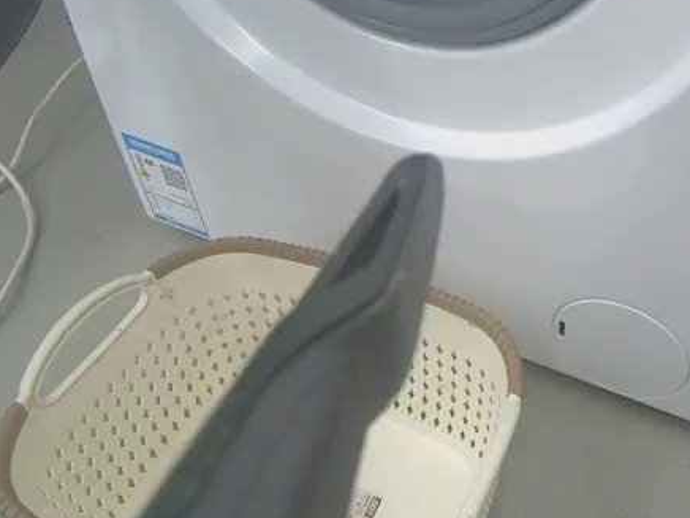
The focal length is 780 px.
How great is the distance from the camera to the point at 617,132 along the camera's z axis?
450mm

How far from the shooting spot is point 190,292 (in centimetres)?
65.7

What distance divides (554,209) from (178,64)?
0.326m

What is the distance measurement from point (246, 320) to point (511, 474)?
0.247 metres

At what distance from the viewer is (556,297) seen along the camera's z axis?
58.8 cm

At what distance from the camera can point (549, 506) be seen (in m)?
0.619

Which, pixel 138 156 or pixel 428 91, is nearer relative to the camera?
pixel 428 91

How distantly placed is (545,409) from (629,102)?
1.047 feet

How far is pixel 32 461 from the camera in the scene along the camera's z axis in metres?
0.572

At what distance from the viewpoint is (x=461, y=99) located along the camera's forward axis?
1.732 ft

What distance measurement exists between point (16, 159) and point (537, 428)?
2.248 feet

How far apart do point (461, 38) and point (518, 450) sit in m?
0.346

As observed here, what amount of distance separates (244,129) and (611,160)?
316 mm

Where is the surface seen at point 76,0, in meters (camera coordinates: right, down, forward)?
(-0.211, -0.208, 0.674)

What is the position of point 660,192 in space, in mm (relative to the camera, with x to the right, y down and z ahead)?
(194, -38, 462)

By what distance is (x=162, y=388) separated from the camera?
67.4 cm

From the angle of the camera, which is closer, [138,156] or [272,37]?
[272,37]

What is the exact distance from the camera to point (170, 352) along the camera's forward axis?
2.197 ft

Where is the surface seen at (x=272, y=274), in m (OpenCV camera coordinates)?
(-0.053, 0.010, 0.650)

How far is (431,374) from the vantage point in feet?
2.059
